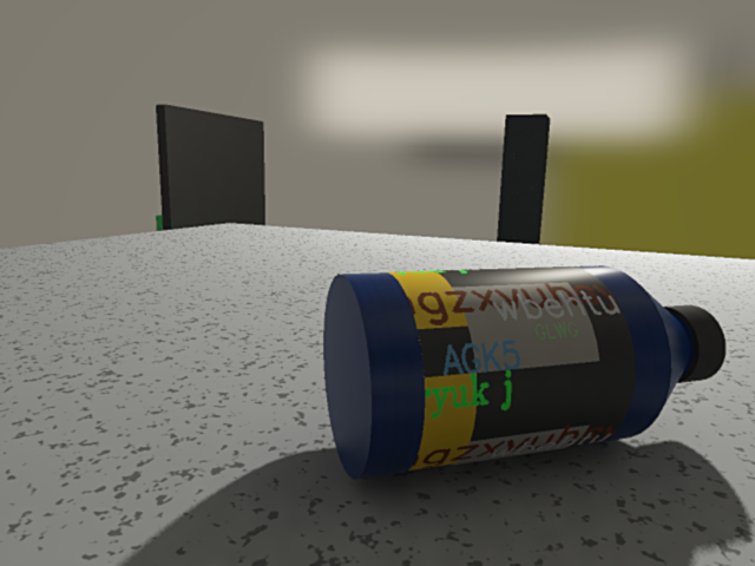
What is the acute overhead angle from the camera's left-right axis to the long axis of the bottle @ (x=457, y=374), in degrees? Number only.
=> 17
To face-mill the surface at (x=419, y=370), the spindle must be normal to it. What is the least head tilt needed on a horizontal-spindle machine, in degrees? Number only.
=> 22
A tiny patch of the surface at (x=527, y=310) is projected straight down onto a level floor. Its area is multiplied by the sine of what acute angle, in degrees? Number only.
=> 48
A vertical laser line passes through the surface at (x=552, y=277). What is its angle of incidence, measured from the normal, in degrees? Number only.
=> 15
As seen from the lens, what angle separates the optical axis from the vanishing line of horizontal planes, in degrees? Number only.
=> 12
